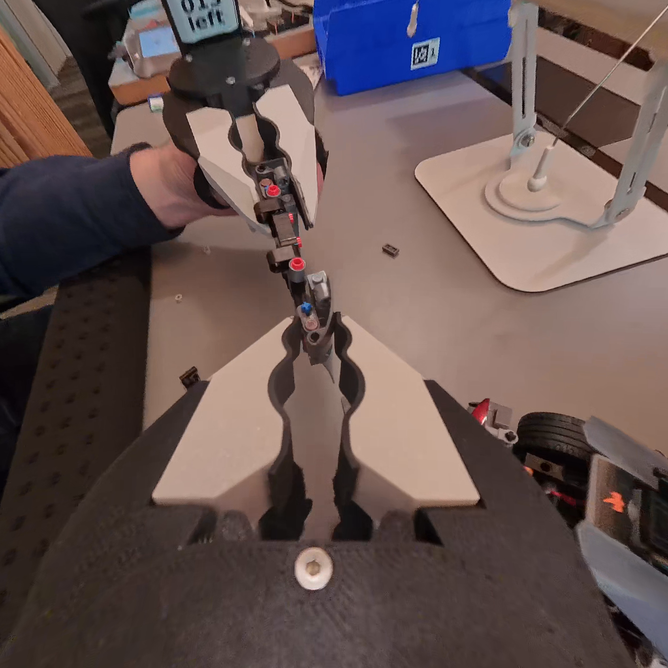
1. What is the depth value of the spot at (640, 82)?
45cm
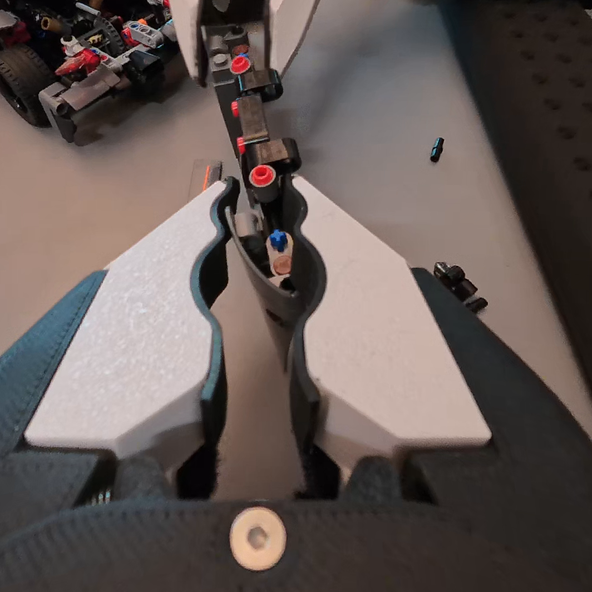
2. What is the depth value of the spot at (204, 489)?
18cm
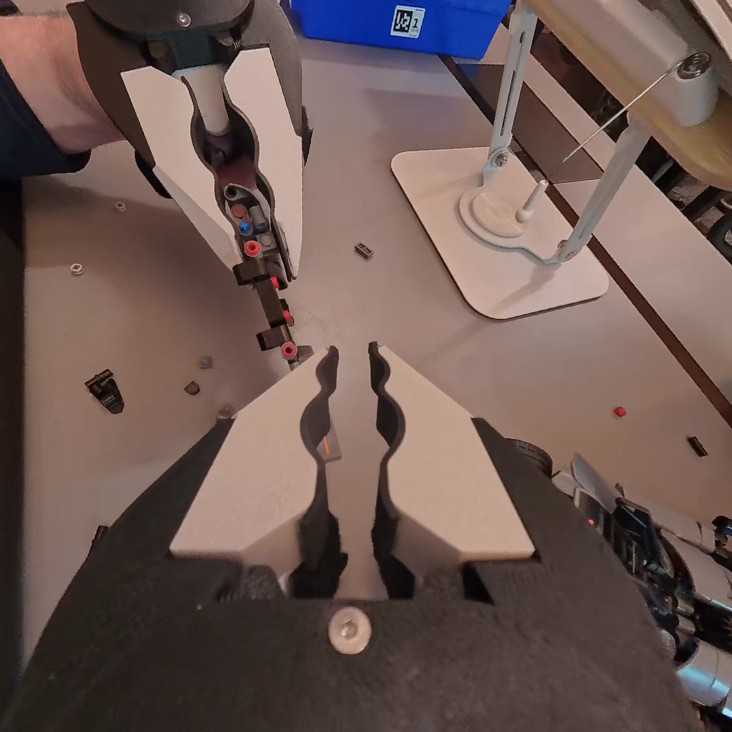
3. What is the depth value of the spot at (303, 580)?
20cm
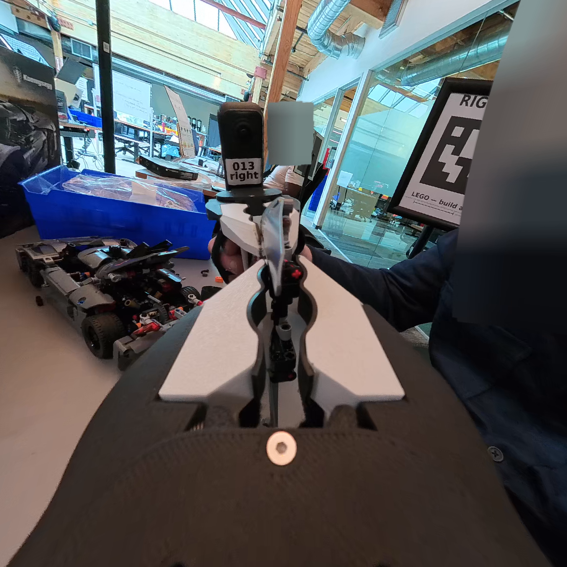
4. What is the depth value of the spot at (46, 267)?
28cm
